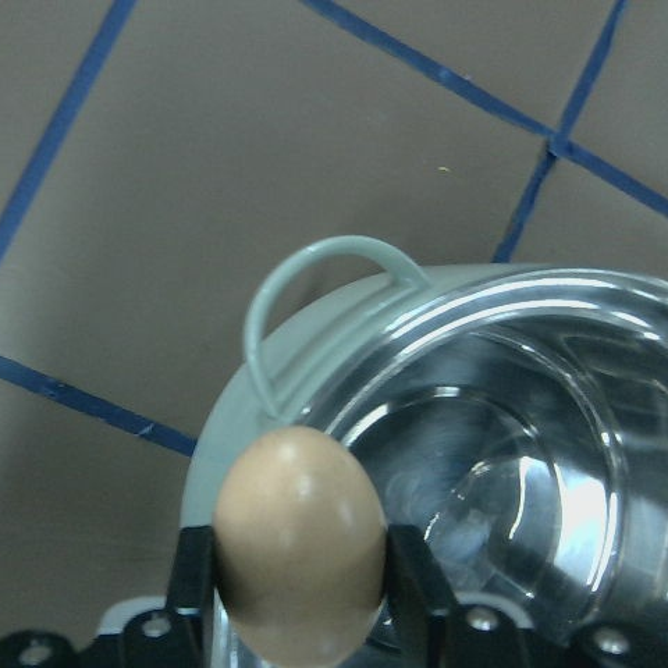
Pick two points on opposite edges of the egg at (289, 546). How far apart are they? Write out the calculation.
True size ≈ 4.0 cm
Opposite edges: (215, 546), (386, 546)
Size in the image = 386 - 215 = 171 px
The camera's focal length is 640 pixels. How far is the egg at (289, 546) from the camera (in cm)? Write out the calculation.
Depth = focal length * true size / size in the image = 640 * 4.0 / 171 = 15.0 cm
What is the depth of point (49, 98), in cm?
30.9
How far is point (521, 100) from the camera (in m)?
0.36
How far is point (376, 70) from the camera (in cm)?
34.2
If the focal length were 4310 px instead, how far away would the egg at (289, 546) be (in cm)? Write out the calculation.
Depth = focal length * true size / size in the image = 4310 * 4.0 / 171 = 100.8 cm
